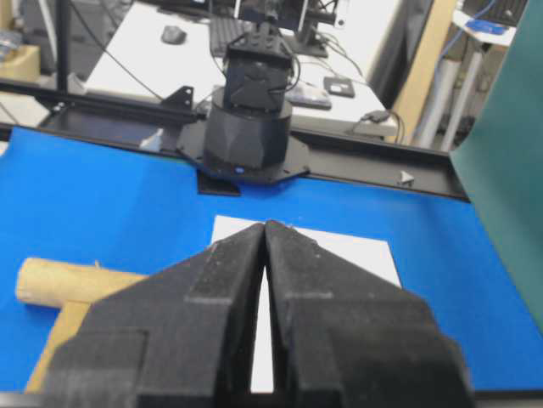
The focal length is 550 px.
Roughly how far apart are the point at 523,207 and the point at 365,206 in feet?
0.673

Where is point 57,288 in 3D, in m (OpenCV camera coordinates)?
(-0.191, 0.069, 0.500)

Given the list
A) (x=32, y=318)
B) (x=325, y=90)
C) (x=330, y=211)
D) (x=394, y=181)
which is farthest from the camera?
(x=325, y=90)

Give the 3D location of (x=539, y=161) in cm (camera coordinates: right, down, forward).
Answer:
(32.3, -6.1, 65.7)

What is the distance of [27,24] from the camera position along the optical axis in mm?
2777

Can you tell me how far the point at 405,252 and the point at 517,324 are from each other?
0.153 metres

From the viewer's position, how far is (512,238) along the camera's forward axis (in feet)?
2.266

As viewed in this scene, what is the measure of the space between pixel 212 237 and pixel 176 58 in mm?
735

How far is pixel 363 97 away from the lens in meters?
1.270

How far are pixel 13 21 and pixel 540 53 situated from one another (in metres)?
2.739

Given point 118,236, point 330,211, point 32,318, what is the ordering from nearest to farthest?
point 32,318
point 118,236
point 330,211

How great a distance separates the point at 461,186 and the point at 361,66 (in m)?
0.724

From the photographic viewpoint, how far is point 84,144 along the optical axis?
0.796 m

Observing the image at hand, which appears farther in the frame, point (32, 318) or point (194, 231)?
point (194, 231)

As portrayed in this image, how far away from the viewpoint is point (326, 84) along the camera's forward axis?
128.6 cm

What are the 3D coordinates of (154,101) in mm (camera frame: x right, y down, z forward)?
(-211, -206, 1031)

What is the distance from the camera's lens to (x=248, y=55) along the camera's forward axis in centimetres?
68.1

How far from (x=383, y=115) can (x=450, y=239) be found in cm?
48.5

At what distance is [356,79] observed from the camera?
1.381m

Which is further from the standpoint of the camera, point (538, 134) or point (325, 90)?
point (325, 90)

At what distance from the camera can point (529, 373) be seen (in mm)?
547

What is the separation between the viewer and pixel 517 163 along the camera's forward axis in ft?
2.308

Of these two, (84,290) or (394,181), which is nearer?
(84,290)
